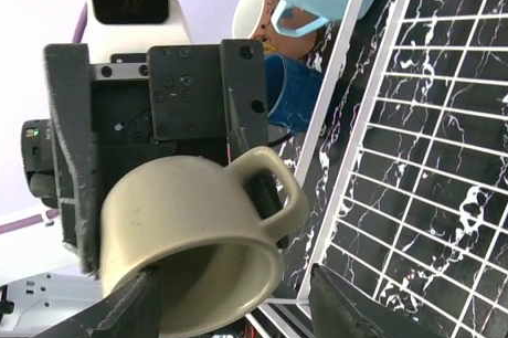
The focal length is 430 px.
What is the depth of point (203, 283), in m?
0.175
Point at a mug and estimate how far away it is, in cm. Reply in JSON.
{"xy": [196, 241], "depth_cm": 13.4}
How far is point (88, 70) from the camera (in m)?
0.209
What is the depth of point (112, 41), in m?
0.239
